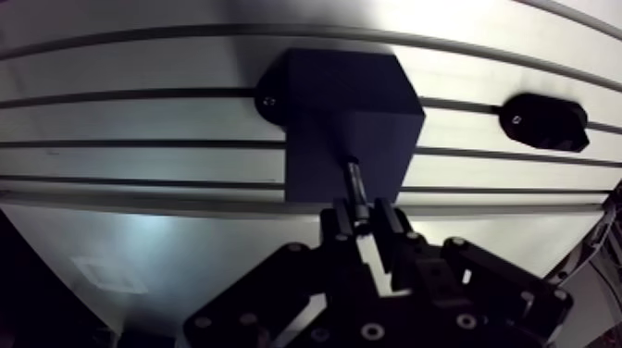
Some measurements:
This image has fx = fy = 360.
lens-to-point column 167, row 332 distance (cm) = 60
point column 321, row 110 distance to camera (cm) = 18
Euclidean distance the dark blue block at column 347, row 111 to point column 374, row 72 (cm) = 5
